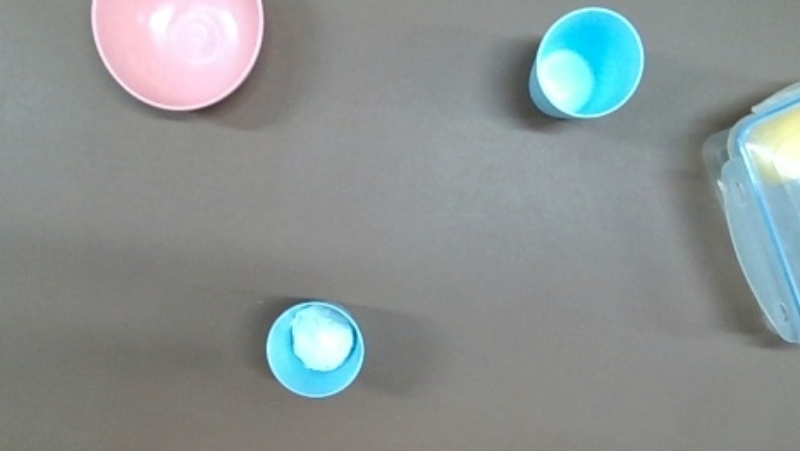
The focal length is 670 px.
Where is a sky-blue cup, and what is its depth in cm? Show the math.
Location: (589, 66)
Endpoints: (587, 9), (587, 117)
Size in pixels = 117 - 9 = 108 px
Physical size ~ 8.1 cm
Distance = focal length * physical size / size in pixels = 670 * 8.1 / 108 = 50.2 cm
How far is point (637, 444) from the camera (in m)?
0.610
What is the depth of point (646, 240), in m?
0.576
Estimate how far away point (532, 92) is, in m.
0.543
